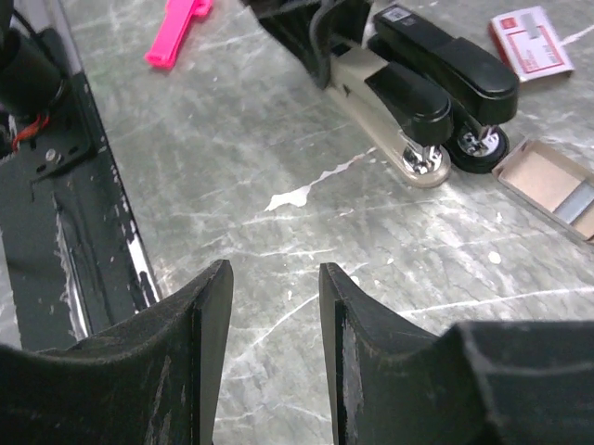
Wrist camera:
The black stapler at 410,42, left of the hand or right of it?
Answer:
That's right.
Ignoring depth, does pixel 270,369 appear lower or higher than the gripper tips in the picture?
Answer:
In the picture, pixel 270,369 appears lower than the gripper tips.
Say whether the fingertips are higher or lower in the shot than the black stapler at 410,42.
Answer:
In the shot, the fingertips appear lower than the black stapler at 410,42.
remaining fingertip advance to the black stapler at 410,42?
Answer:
20.1 centimeters in the pointing direction.
